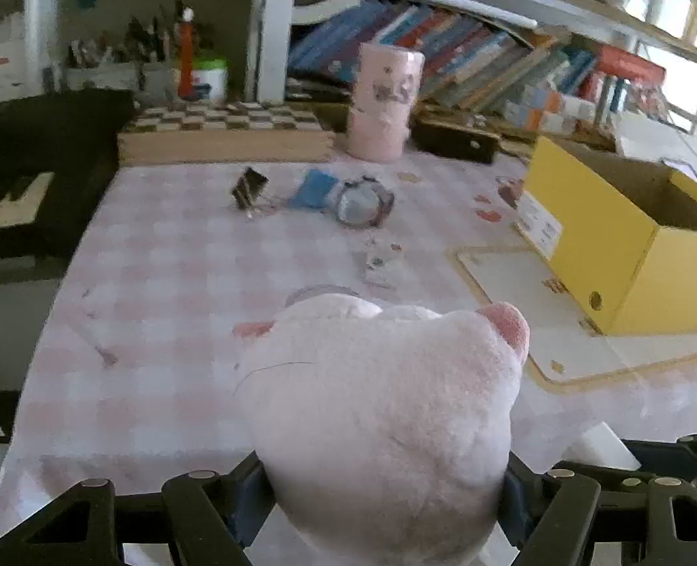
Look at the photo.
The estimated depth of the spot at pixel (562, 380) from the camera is 350 mm.
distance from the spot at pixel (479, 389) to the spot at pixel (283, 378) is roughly 45 mm
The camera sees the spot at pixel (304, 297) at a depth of 398 mm.
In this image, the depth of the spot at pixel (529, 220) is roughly 537 mm.
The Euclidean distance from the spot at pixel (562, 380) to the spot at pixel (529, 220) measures 242 mm.
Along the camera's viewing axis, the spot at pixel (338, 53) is 790 mm out.
